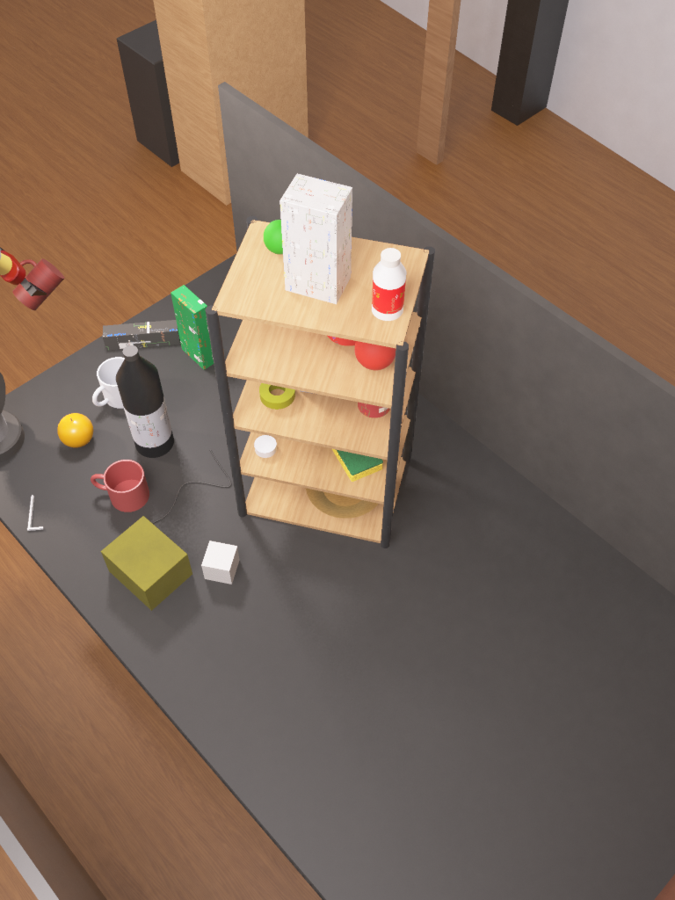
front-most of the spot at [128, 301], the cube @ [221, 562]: The cube @ [221, 562].
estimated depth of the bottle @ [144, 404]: 195 centimetres.
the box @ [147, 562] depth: 185 centimetres.
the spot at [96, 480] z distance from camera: 207 centimetres.
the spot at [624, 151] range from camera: 381 centimetres.
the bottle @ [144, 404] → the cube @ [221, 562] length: 37 centimetres.
